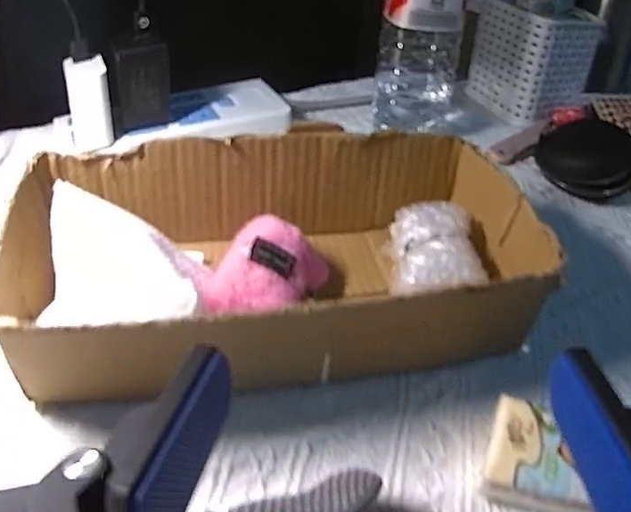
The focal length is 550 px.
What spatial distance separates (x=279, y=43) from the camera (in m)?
0.972

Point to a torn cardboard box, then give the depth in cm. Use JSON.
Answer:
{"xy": [291, 352], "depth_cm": 22.8}

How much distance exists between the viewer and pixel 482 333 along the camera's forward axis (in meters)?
0.253

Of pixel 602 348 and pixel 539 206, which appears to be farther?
pixel 539 206

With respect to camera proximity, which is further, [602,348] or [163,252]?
[602,348]

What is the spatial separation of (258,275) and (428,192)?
0.134m

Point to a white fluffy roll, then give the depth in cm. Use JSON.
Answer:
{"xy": [434, 249], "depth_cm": 28.2}

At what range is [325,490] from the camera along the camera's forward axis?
0.193 metres

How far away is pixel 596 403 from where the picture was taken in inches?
3.40

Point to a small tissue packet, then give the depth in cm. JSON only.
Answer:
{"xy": [523, 454], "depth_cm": 20.3}

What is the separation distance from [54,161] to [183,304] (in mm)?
133

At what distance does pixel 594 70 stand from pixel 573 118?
130 mm

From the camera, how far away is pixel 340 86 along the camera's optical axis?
1.679 ft

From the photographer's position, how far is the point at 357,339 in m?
0.231

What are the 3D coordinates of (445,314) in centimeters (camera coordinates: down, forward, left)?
(2.6, 23.0, -5.5)

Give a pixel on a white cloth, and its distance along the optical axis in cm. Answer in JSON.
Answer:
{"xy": [104, 258], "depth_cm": 23.6}

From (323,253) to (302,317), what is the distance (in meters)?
0.126

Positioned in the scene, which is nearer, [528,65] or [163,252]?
[163,252]

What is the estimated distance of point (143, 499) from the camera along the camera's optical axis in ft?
0.240

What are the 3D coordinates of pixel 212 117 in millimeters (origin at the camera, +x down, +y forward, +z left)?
(-106, 411, 82)

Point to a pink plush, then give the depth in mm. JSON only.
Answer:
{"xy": [265, 267], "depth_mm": 271}

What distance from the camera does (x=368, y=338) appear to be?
232 millimetres
